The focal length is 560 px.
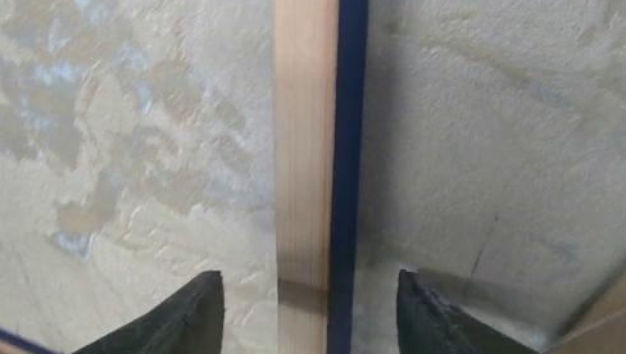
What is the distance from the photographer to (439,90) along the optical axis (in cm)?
12.8

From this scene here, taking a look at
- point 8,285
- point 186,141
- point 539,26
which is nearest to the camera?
point 539,26

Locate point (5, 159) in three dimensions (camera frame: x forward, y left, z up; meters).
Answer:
(0.210, 0.116, 0.006)

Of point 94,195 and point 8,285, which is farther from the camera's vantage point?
point 8,285

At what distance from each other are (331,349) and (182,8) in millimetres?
102

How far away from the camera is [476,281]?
14.4 centimetres

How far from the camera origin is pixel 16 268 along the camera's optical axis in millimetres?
238

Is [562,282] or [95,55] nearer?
[562,282]

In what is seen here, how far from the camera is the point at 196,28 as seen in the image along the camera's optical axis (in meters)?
0.150

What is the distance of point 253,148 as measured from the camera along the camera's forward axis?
15.8 cm

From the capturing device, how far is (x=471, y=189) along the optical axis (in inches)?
5.30

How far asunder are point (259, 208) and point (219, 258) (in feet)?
0.090

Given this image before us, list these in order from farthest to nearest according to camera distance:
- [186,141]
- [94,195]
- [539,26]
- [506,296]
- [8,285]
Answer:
[8,285] → [94,195] → [186,141] → [506,296] → [539,26]

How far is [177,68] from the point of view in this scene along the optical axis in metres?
0.159

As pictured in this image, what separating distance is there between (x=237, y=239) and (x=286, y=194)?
0.150 feet

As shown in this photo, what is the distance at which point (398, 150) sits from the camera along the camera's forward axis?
13.9cm

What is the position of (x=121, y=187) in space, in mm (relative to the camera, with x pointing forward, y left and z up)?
(188, 65, -4)

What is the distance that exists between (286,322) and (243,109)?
0.060 m

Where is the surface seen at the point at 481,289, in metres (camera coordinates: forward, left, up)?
(0.144, -0.044, -0.029)

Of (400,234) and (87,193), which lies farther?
(87,193)

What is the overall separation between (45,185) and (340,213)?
123mm

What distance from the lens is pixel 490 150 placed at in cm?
12.9
